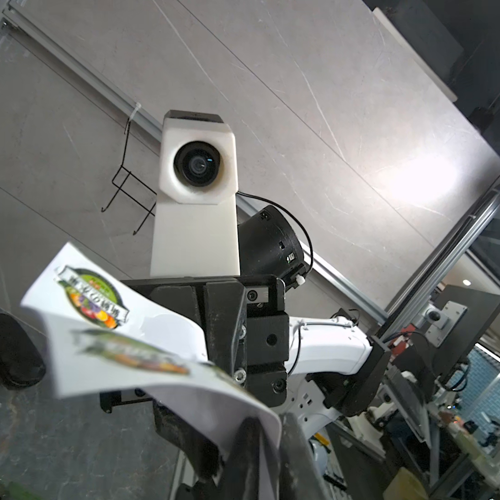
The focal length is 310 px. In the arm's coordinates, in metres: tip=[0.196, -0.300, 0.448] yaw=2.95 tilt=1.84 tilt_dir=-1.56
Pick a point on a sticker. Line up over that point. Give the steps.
Sticker: pixel (93, 295)
Spot straight below the gripper: below the picture
Gap right in the picture ~ -0.063 m
Gap up in the picture ~ -0.008 m (as if seen from straight overhead; perspective puts the point's pixel above the landing spot)
Picture right, in the arm's axes = (cos(yaw), sin(yaw)) = (cos(2.95), sin(2.95)) = (-0.982, 0.190)
Picture up, in the arm's axes = (-sin(yaw), cos(yaw)) = (-0.190, -0.982)
Move = gap right * picture right + gap up * picture up = -0.063 * (-0.982, 0.190) + (-0.008) * (-0.190, -0.982) = (0.063, -0.004) m
Target = tip + move = (0.196, -0.300) + (0.063, -0.004) = (0.259, -0.304) m
Distance to move = sqrt(0.063**2 + (-0.004)**2) = 0.063 m
Lined up already (within 0.02 m)? 0.063 >= 0.02, so no
